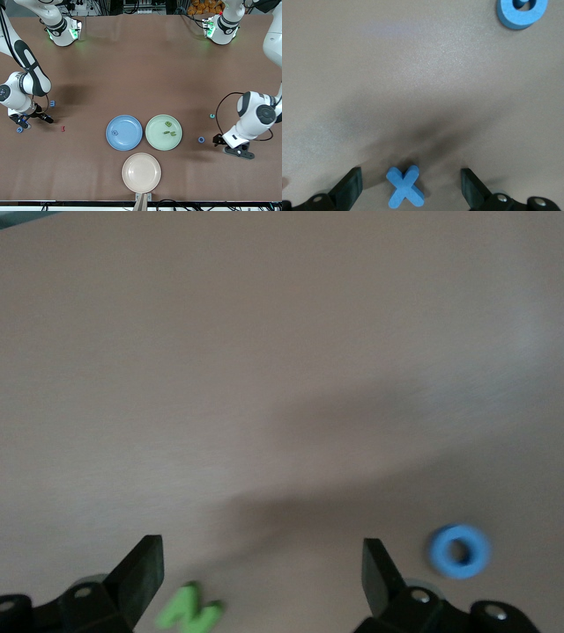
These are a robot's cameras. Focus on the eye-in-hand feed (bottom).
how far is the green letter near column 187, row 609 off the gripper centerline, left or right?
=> 5.4 centimeters left
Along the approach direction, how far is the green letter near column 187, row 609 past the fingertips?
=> Approx. 5.5 centimeters
